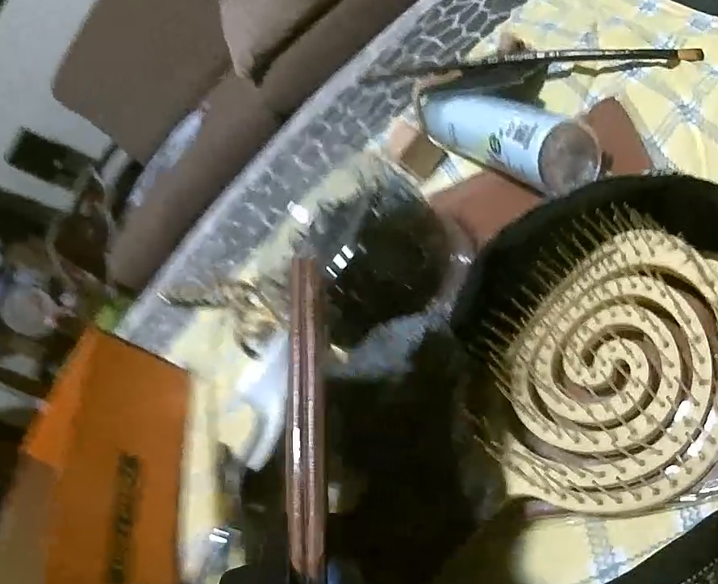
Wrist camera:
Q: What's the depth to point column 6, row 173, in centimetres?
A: 157.8
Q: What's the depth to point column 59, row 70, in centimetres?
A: 137.5
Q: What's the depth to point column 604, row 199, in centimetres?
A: 14.3
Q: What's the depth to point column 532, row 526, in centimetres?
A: 14.1
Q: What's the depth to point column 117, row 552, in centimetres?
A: 23.7
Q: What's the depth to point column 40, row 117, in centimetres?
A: 151.2
